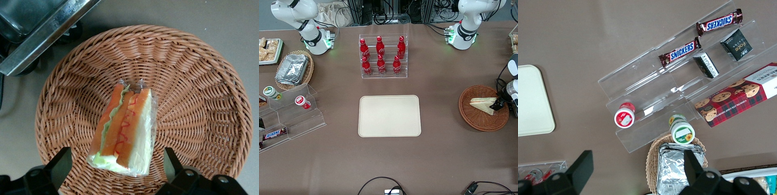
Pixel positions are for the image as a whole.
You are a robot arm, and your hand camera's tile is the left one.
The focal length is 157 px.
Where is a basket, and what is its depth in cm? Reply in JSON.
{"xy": [202, 122], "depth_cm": 24.8}
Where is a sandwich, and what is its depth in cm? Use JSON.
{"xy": [123, 130], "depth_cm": 15.7}
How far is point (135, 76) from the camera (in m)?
0.234
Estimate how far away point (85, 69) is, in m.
0.215
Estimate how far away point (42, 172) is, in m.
0.107
